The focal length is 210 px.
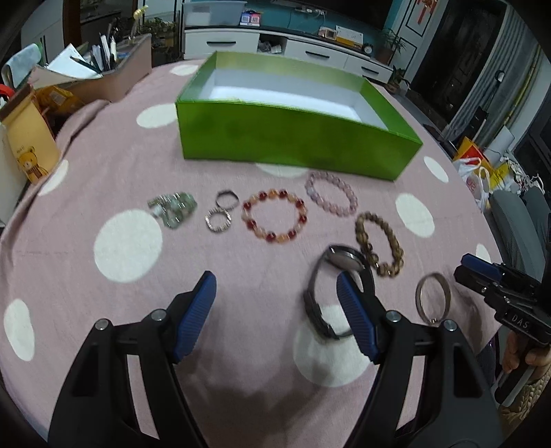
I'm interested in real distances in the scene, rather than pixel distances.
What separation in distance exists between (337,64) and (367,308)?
7.042ft

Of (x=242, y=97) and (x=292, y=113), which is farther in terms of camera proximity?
(x=242, y=97)

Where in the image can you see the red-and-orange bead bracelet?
(274, 215)

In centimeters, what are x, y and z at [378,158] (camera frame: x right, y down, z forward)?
(12.2, -7.1, 22.3)

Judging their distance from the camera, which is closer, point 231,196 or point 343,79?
point 231,196

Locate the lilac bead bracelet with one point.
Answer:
(331, 192)

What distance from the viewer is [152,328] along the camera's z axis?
2.46 inches

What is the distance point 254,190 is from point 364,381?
203 millimetres

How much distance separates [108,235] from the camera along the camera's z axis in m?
0.149

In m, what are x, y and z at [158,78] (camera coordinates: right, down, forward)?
(-0.247, -0.296, 0.324)

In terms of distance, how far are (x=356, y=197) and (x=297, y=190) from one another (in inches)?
2.65

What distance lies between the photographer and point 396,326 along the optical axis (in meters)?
0.064

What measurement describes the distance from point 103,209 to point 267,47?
189.8cm

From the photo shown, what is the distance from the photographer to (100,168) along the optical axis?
0.602ft

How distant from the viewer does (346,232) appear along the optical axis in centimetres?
19.9

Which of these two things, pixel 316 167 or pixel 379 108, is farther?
pixel 379 108

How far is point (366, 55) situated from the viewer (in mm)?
1466

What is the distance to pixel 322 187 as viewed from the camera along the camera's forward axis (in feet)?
0.740

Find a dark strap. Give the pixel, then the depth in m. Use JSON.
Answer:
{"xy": [322, 299], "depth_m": 0.159}

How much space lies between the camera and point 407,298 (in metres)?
0.171

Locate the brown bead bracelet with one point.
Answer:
(378, 244)
